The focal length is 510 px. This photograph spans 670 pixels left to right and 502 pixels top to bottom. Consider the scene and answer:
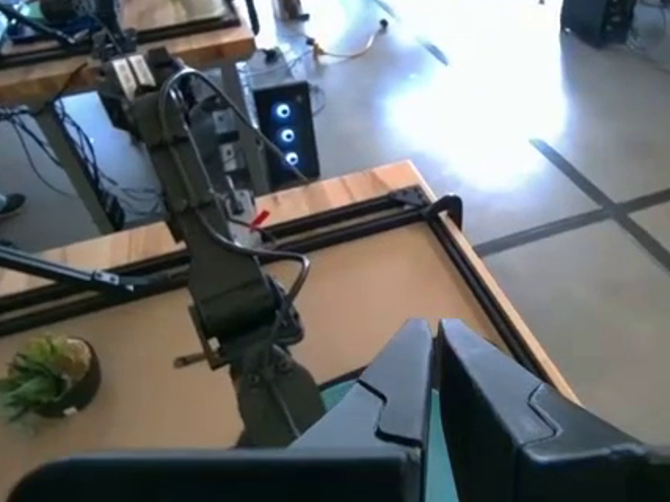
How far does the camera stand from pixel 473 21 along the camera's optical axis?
13.001 ft

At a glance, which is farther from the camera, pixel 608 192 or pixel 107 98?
pixel 608 192

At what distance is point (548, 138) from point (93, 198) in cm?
217.8

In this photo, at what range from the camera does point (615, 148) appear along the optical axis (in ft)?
8.167

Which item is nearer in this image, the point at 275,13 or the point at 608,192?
the point at 608,192

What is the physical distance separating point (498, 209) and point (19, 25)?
1.890 meters

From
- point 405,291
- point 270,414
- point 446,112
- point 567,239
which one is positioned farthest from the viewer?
point 446,112

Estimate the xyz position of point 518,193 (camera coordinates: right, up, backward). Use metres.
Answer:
(0.871, 0.272, -2.312)

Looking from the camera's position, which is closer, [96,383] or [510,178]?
[96,383]

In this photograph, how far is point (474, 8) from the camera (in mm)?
4161

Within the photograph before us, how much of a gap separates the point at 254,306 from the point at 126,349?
0.401 m

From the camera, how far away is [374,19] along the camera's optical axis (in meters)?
4.208

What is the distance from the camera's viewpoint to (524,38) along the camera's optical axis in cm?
362.2

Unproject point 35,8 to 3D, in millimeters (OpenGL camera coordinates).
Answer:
(-929, 759, -1696)

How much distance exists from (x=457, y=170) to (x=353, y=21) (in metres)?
2.337

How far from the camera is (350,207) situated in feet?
3.011

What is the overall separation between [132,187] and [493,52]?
2551 millimetres

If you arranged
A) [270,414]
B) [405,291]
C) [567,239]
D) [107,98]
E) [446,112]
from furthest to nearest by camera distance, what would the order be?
[446,112] > [567,239] > [405,291] > [107,98] > [270,414]

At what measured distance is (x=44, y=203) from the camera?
256.8 cm

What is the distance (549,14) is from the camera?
3.880m

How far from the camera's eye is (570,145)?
256.4cm

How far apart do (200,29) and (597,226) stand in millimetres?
1714

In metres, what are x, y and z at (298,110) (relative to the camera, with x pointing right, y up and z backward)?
(-0.149, 0.609, -2.234)
